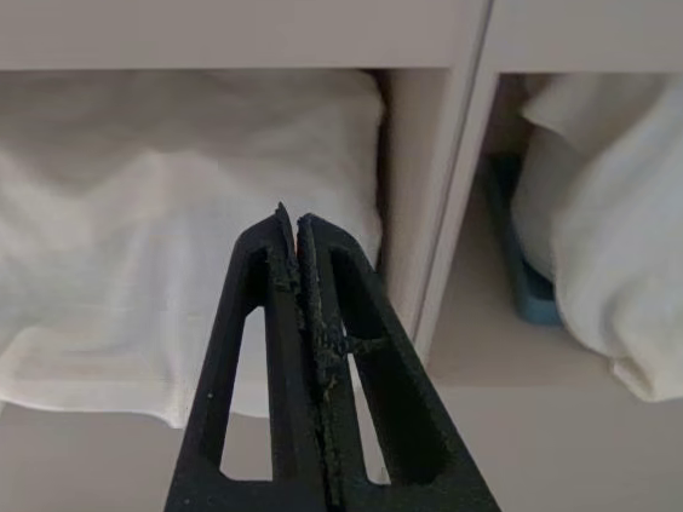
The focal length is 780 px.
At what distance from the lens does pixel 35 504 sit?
1.007 meters

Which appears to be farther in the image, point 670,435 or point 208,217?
point 670,435

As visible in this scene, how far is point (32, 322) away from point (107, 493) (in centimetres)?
29.7

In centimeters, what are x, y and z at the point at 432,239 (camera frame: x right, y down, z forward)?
(7.4, -1.4, 68.7)

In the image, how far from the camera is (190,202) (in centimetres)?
75.2

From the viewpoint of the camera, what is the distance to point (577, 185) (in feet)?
2.573

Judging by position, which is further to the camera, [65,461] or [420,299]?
[65,461]

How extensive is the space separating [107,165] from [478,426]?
1.615 ft

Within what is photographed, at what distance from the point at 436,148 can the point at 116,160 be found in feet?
1.028

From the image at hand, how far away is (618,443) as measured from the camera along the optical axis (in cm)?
94.0

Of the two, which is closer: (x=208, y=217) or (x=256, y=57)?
(x=256, y=57)

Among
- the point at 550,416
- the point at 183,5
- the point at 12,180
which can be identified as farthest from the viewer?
the point at 550,416

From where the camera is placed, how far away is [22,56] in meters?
0.523

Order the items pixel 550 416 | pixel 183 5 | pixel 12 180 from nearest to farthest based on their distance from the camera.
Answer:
pixel 183 5 < pixel 12 180 < pixel 550 416

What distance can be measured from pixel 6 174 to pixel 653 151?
59.7cm

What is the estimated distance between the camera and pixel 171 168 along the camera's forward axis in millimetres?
741

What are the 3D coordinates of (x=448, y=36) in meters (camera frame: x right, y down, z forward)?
(0.069, -0.145, 0.544)

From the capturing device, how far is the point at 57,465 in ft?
3.056

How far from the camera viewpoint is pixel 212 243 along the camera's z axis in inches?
30.25

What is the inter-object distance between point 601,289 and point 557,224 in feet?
0.292

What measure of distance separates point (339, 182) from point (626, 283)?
31.2 centimetres

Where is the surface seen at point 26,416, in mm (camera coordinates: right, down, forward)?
(-354, 180, 845)

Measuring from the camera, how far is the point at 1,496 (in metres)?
0.987
